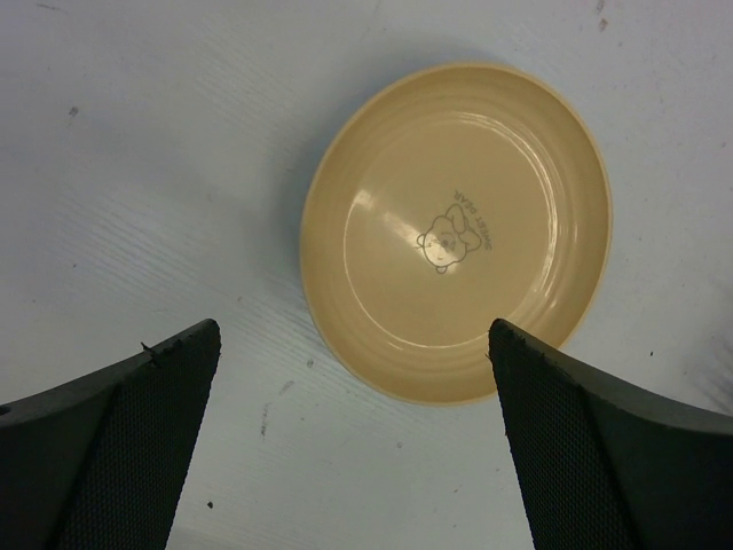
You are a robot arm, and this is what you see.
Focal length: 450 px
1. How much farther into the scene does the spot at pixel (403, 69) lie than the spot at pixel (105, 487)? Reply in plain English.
It's 17.5 centimetres farther away.
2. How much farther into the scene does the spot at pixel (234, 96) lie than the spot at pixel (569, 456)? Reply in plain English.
It's 15.3 centimetres farther away.
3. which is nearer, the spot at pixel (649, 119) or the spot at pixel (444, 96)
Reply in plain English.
The spot at pixel (444, 96), by the look of it.
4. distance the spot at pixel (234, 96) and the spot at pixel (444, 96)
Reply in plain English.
It comes to 11.6 centimetres.
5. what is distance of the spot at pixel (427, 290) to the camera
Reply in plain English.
Looks like 28.0 centimetres.
